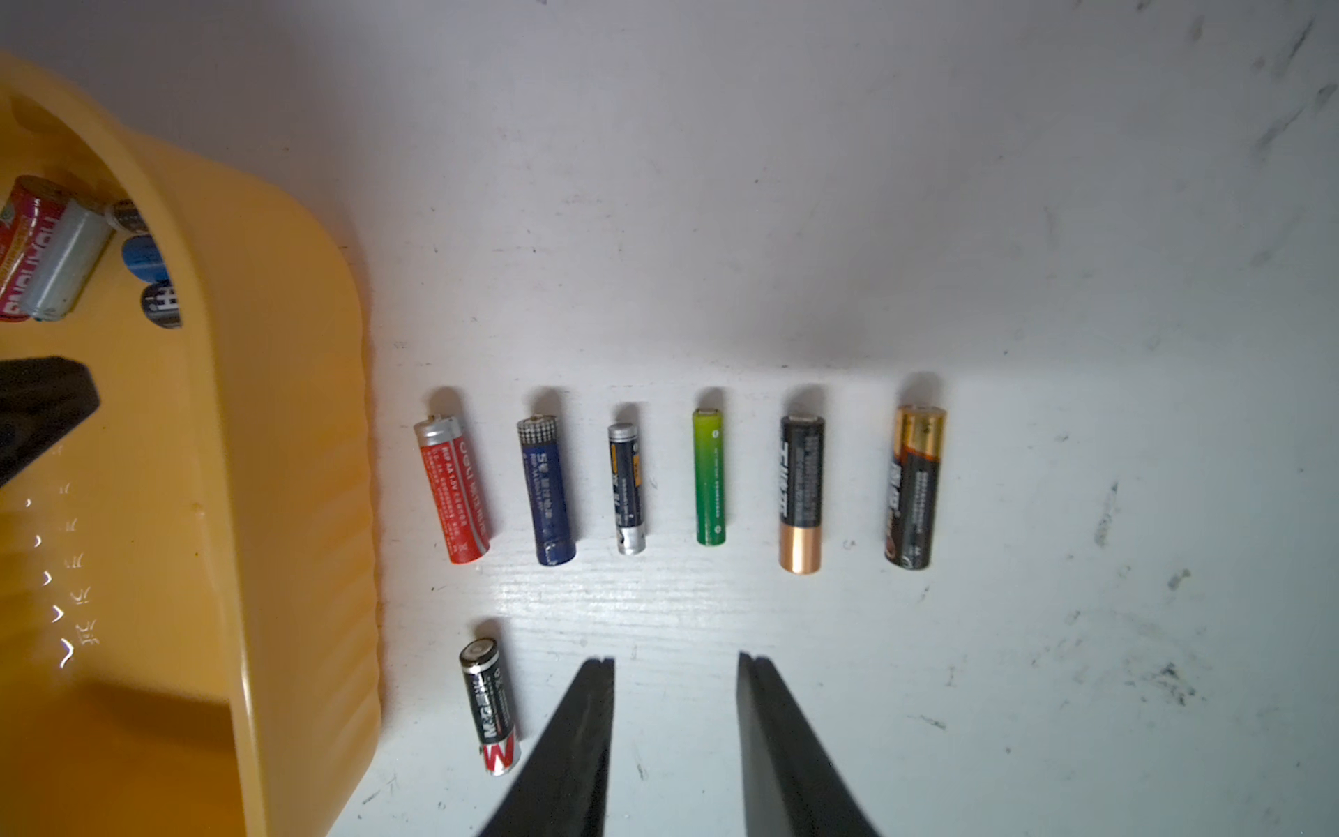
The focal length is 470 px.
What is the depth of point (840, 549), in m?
0.163
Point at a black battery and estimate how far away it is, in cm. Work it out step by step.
Location: (490, 713)
Opposite edges: (475, 639), (506, 772)
Size in the image = √((506 − 475)² + (772 − 639)²) = 137 px
Actual size ≈ 5.0 cm
Distance = focal length × actual size ÷ size in the image = 470 × 5.0 ÷ 137 = 17.2 cm
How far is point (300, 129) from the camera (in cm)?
14.9
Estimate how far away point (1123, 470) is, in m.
0.151
